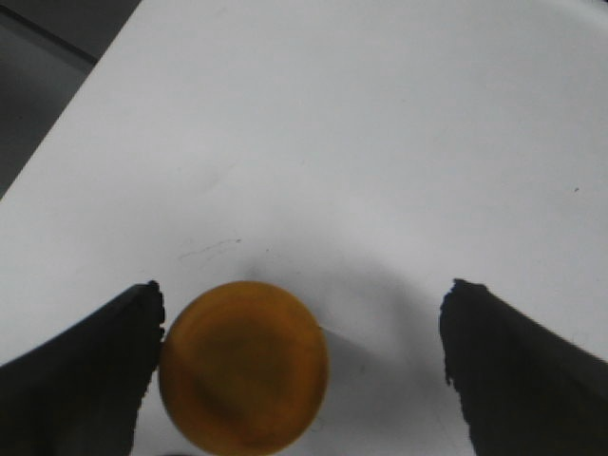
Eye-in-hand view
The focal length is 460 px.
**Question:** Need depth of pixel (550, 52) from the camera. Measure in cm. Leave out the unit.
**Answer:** 20.3

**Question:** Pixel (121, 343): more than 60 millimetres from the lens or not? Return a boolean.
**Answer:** true

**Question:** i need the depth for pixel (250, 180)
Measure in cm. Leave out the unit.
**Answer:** 19.0

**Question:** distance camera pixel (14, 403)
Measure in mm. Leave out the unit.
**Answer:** 66

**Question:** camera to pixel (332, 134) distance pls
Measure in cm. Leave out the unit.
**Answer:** 19.4

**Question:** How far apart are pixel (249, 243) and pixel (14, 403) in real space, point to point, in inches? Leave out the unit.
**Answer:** 4.8

